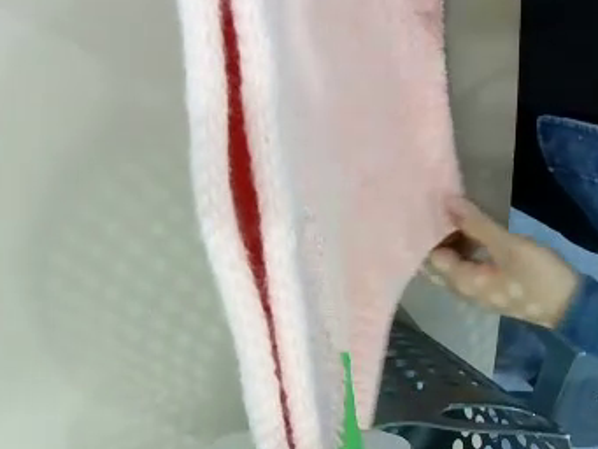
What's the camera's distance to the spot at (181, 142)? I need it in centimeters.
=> 49.0
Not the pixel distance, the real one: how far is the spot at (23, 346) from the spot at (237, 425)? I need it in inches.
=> 8.2
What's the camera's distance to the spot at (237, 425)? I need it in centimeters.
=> 56.9
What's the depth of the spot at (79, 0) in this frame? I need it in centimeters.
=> 44.6
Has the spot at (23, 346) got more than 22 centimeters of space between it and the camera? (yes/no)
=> Yes
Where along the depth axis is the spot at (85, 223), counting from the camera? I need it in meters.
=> 0.492
